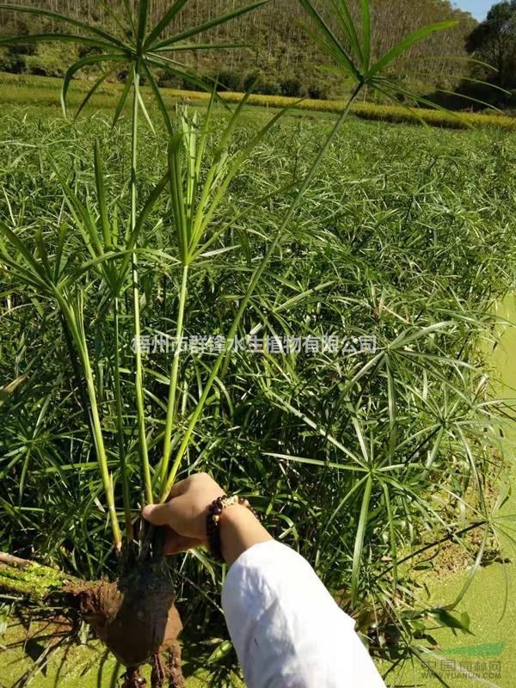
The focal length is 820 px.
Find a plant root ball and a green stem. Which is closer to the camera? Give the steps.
Plant root ball: at (134, 613), depth ≈ 92.5 cm
Green stem: at (137, 307), depth ≈ 103.1 cm
Depths: 92.5 < 103.1
Closer: plant root ball
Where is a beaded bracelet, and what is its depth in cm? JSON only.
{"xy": [216, 520], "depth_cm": 85.0}
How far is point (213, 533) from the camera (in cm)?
85.3
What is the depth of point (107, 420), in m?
1.235
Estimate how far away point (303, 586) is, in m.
0.716
